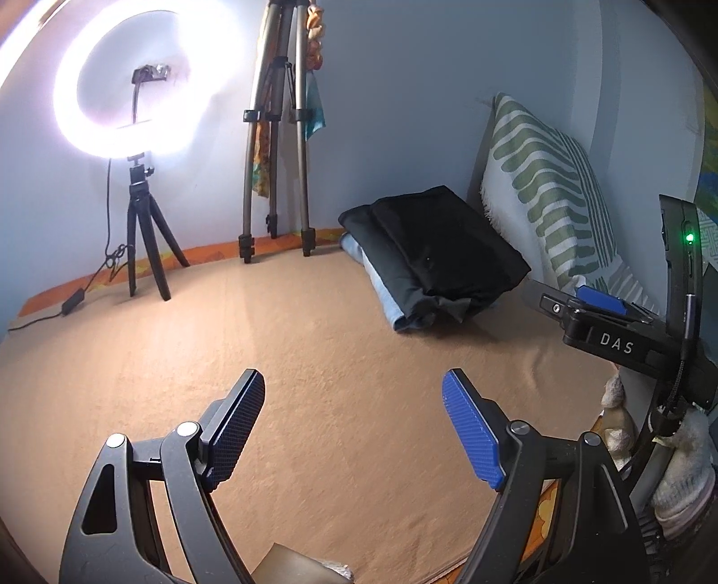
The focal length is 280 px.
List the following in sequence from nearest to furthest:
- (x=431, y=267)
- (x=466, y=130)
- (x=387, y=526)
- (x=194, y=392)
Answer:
(x=387, y=526)
(x=194, y=392)
(x=431, y=267)
(x=466, y=130)

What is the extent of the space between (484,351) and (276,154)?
0.45m

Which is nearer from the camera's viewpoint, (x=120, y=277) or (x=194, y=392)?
(x=194, y=392)

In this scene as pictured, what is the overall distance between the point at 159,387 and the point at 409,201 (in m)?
0.46

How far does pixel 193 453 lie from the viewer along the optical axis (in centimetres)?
6.1

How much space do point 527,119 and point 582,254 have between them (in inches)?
13.49

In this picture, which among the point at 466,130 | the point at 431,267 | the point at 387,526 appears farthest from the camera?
the point at 466,130

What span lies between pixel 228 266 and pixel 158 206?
15.9cm

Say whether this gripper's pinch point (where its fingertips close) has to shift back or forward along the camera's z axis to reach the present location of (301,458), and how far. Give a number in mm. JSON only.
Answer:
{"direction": "forward", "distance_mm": 76}

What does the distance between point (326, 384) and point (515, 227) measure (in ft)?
1.79

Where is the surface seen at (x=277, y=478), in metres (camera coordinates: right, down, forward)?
(-0.065, 0.148, 0.188)

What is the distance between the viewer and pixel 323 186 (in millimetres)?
500

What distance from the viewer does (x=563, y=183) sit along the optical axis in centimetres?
47.5

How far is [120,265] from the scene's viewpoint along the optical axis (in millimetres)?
369

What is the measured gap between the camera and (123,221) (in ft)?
1.10

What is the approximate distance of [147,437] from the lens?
18.7 centimetres

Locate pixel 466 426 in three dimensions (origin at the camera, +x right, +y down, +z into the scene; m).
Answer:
(0.037, 0.043, 0.081)

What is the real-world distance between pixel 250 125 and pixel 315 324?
0.30 m

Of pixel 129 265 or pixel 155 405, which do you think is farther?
pixel 129 265

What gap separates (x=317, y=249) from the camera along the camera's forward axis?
493mm

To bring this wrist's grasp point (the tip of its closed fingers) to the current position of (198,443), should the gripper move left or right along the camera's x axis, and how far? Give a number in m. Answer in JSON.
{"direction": "left", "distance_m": 0.046}

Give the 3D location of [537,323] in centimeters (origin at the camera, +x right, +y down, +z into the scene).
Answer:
(30.3, 4.0, 38.9)

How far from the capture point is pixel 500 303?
1.373 feet

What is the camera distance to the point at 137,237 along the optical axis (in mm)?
360

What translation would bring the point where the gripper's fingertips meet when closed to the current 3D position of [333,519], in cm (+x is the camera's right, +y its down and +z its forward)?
(-1.7, 13.7, 3.6)

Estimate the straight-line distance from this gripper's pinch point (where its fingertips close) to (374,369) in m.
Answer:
0.17
